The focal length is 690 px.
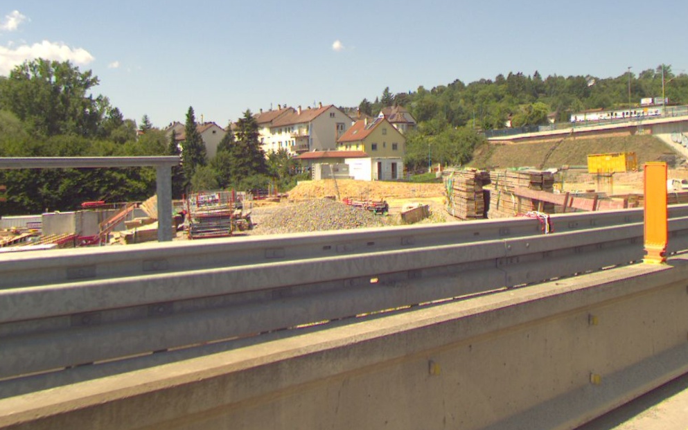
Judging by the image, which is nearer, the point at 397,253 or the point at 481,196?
the point at 397,253

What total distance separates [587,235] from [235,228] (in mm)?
22983

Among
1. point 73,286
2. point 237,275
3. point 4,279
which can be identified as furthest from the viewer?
point 237,275

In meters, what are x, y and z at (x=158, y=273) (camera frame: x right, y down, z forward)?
(-6.36, 1.92, 23.35)

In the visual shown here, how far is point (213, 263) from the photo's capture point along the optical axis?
24.2 meters

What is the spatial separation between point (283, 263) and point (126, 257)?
5476 millimetres

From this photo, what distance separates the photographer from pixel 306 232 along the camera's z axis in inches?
1036

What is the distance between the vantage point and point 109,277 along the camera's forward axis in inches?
896

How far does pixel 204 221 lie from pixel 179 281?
9.23 feet

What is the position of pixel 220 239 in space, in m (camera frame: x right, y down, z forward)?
(-4.56, 0.89, 25.16)

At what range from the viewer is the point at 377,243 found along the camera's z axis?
84.0ft

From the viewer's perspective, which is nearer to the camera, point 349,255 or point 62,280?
point 62,280

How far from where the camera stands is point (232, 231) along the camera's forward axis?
83.8 ft

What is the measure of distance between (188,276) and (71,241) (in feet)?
41.8

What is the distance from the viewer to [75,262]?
27.3m

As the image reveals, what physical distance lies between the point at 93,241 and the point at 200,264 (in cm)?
1333

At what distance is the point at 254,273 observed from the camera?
950 inches

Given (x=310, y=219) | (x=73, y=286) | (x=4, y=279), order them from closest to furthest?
(x=4, y=279)
(x=73, y=286)
(x=310, y=219)

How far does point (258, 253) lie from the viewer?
81.6ft

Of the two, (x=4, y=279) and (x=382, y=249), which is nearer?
(x=4, y=279)

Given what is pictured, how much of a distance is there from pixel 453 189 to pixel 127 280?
12.3 meters

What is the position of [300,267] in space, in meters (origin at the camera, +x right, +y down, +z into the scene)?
(-1.59, 1.77, 24.51)

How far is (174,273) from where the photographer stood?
23628mm
